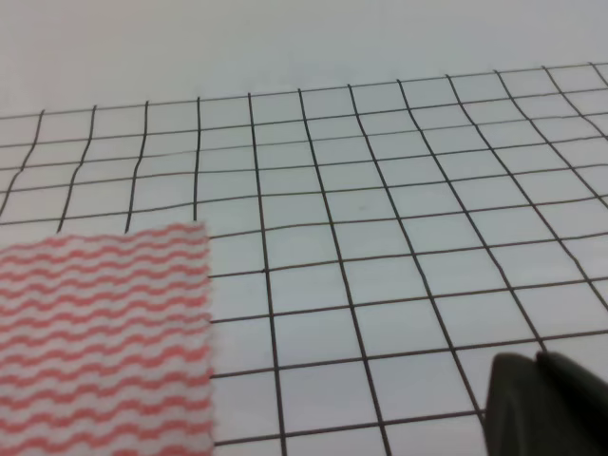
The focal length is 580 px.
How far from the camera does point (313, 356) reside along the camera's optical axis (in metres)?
0.318

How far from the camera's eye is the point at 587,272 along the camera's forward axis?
1.213 feet

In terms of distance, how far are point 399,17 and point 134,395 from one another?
39.1 cm

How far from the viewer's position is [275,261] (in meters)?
0.375

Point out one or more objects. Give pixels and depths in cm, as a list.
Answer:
- towel (105,332): 32.8 cm

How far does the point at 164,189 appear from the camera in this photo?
43.6cm

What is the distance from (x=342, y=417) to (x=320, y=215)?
0.535 ft

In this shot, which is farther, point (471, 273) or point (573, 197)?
point (573, 197)

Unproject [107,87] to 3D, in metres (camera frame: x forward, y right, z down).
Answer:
(0.523, -0.167, -0.141)

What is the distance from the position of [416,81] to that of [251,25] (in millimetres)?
171

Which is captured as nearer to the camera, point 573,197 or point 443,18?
point 573,197

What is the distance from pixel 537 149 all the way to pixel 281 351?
0.294 metres

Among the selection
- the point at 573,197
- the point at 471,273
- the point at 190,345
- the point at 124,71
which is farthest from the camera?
the point at 124,71

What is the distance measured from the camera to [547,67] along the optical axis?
568mm

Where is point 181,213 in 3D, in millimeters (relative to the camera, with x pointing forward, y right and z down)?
(413, -80, -23)

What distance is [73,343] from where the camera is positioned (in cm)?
32.3

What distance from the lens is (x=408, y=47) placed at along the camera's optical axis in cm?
53.1

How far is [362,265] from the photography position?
37.3cm
